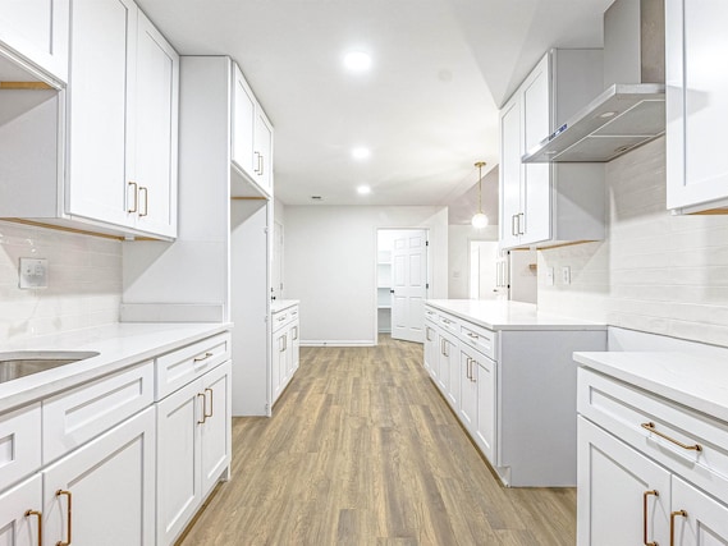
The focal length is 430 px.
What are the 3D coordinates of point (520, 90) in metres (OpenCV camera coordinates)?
(1.03, -1.21, 2.81)

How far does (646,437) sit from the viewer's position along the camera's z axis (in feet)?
3.71

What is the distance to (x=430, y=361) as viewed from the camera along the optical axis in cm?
473

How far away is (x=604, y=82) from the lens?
2060 millimetres

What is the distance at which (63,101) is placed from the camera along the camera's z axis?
151cm

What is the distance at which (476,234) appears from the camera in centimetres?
783

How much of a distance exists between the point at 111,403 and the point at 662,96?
6.89ft

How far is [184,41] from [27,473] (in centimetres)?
217

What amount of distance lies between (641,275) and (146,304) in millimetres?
2553

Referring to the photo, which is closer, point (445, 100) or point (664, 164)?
point (664, 164)

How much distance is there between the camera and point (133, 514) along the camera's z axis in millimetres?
1421

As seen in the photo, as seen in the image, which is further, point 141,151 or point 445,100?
point 445,100

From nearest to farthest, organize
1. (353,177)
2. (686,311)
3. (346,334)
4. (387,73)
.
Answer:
(686,311)
(387,73)
(353,177)
(346,334)

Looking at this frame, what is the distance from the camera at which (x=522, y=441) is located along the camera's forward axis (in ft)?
7.68

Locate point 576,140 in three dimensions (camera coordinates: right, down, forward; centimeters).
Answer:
(99, -62, 199)

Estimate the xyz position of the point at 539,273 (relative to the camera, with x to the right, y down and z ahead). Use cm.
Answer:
(136, 0, 330)

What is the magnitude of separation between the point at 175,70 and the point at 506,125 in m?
2.20

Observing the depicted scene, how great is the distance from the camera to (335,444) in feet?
9.80

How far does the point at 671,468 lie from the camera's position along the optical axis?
3.42ft

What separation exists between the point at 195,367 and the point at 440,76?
225cm

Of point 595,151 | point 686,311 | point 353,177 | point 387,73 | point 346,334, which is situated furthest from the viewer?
point 346,334

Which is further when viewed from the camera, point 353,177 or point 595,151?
point 353,177

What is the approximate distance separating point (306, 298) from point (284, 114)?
4255mm
